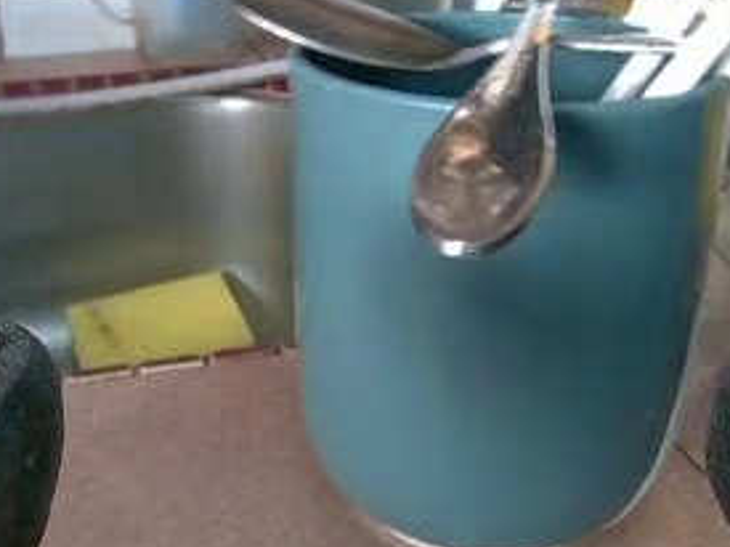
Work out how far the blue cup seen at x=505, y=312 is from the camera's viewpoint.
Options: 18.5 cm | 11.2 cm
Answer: 18.5 cm
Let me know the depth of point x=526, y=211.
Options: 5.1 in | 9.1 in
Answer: 5.1 in
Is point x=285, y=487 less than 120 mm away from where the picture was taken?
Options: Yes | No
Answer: No
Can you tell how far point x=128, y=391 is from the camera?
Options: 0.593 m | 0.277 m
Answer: 0.277 m
